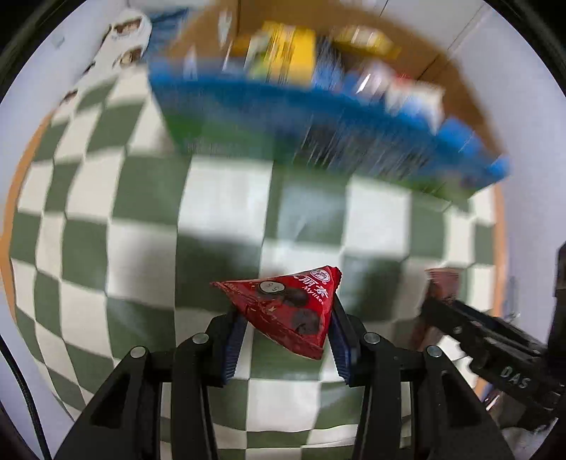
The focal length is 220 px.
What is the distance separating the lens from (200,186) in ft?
0.73

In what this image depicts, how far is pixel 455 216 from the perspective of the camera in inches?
10.62

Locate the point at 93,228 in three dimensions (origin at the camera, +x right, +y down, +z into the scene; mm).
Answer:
(-238, -13, 202)

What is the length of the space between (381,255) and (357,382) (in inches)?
7.36

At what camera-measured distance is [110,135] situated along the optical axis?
0.21m

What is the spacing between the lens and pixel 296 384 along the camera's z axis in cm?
22.3

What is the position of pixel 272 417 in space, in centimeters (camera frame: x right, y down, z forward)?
(-1.1, 22.9, 21.2)

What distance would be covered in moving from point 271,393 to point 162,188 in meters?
0.27

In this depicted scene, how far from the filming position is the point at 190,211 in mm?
220

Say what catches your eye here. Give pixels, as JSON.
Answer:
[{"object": "white packet", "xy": [124, 39]}, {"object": "red triangular snack packet", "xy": [290, 308]}]

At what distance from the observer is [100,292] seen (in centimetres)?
19.5

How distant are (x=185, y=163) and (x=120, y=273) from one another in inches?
5.90

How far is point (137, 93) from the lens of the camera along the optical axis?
0.22m

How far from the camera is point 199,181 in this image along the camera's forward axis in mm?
224
